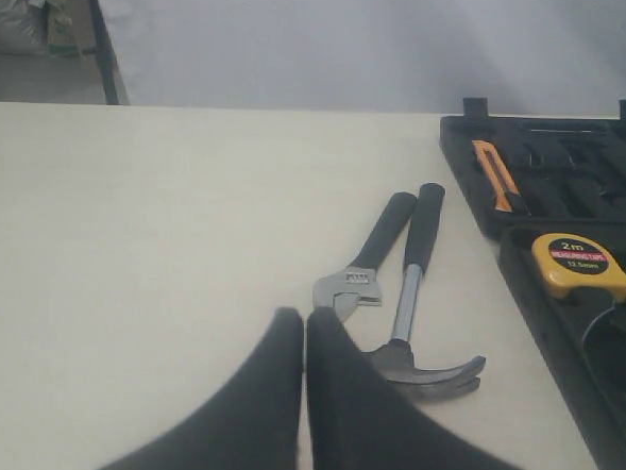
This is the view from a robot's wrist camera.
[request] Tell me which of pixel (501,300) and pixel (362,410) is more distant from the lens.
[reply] pixel (501,300)
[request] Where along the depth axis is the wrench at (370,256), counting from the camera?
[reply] ~15.7 inches
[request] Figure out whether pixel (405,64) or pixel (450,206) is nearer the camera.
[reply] pixel (450,206)
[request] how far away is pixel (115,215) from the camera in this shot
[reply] ~17.7 inches
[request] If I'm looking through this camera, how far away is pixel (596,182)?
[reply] ~17.5 inches
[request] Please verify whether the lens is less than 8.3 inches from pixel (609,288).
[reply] no
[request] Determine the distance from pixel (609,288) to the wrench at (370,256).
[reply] ~6.2 inches
